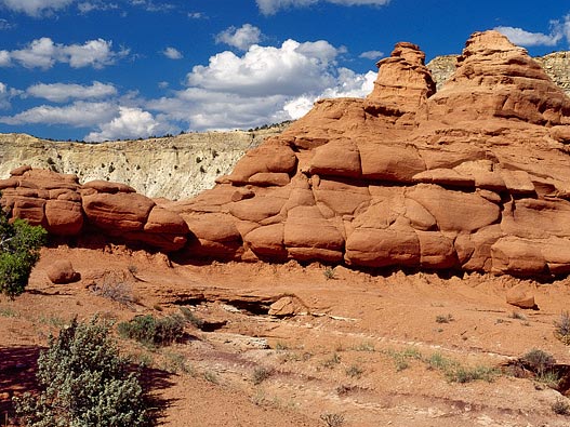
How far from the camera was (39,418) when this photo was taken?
10.1 m

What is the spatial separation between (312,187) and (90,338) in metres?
16.3

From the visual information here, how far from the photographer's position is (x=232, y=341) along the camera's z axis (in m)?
17.1

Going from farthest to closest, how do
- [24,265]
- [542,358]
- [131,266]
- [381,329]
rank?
[131,266] → [381,329] → [542,358] → [24,265]

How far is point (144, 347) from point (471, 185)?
15.8 meters

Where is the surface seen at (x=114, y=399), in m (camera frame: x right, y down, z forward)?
(-2.22, 2.49, 9.85)

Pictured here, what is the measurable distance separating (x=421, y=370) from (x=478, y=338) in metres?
3.47

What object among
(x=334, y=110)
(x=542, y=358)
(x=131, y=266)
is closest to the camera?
(x=542, y=358)

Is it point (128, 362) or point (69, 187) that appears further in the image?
point (69, 187)

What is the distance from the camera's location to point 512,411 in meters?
12.2

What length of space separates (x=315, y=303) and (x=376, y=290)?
356 cm

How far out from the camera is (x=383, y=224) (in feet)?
83.5

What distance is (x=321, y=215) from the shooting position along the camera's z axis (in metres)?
25.9

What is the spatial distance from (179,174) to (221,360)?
160 feet

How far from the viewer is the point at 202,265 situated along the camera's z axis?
1001 inches

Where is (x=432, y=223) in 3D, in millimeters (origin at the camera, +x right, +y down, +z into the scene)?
(5482, 356, 25422)

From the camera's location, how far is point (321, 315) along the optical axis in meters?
20.5

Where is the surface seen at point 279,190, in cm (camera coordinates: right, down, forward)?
(-5, -86, 2697)

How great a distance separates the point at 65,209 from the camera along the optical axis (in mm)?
24644

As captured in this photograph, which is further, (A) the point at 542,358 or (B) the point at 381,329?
(B) the point at 381,329

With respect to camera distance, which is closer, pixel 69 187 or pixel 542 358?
pixel 542 358

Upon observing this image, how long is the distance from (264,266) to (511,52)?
15.4 meters

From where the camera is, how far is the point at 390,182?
26812mm
